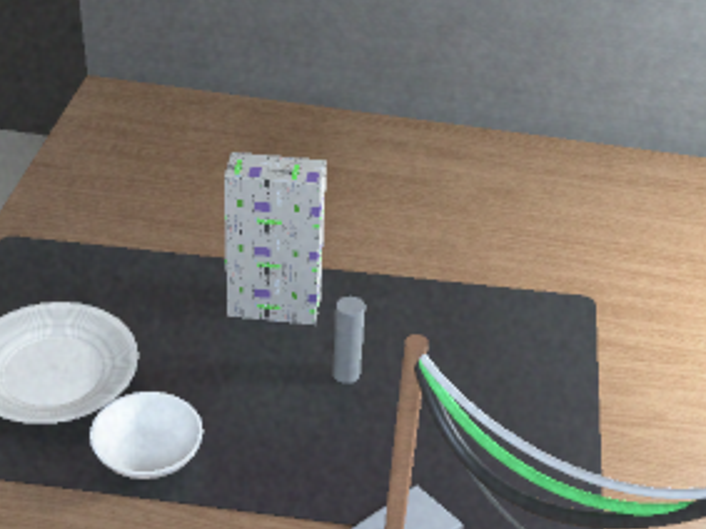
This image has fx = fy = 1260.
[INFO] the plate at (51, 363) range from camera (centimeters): 115.9
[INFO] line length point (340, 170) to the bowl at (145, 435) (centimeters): 44.9
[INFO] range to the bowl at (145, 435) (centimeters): 109.5
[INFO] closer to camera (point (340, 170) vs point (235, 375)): point (235, 375)
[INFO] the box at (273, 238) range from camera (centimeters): 115.9
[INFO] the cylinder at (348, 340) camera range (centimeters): 112.9
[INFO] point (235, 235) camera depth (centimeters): 116.1
